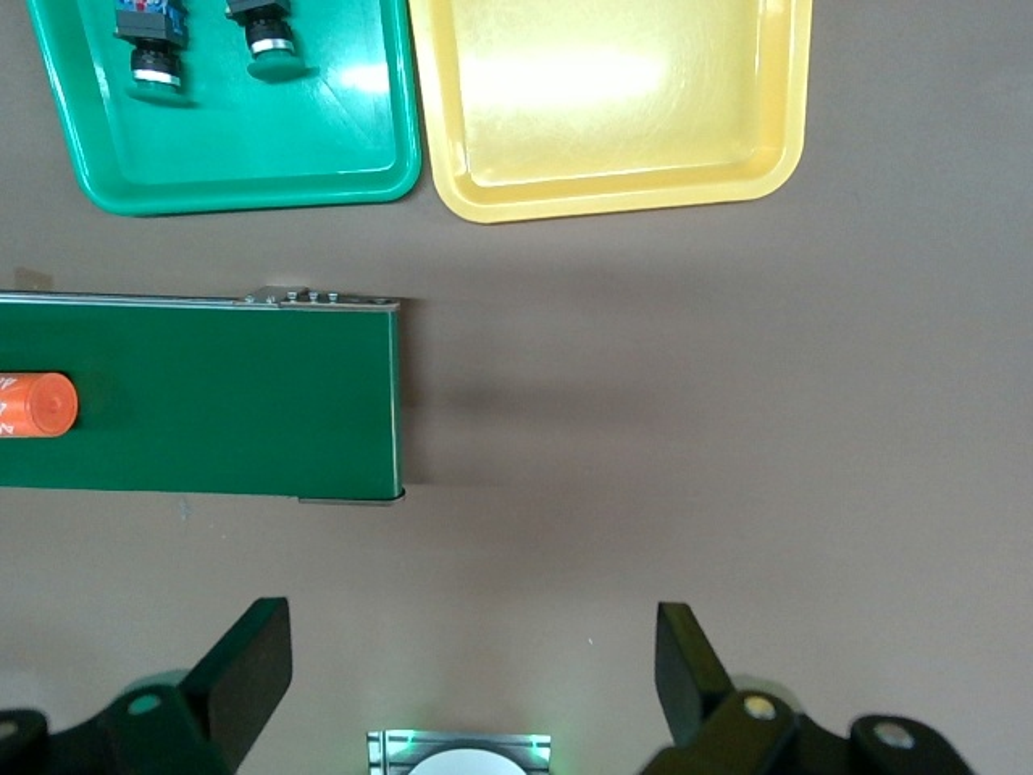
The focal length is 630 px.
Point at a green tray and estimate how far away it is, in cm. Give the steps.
Pixel: (331, 136)
Endpoints: (58, 107), (414, 107)
Size in the image = 414 - 58 = 356 px
Real size ≈ 25.0 cm
Distance = focal length · real size / size in the image = 630 · 25.0 / 356 = 44.2 cm
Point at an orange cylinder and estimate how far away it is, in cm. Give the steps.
Pixel: (37, 402)
Endpoints: (39, 373), (39, 436)
Size in the image = 436 - 373 = 63 px
Real size ≈ 4.4 cm
Distance = focal length · real size / size in the image = 630 · 4.4 / 63 = 44.0 cm
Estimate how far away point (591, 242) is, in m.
0.488
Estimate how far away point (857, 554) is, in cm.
58.5
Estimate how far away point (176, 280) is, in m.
0.501
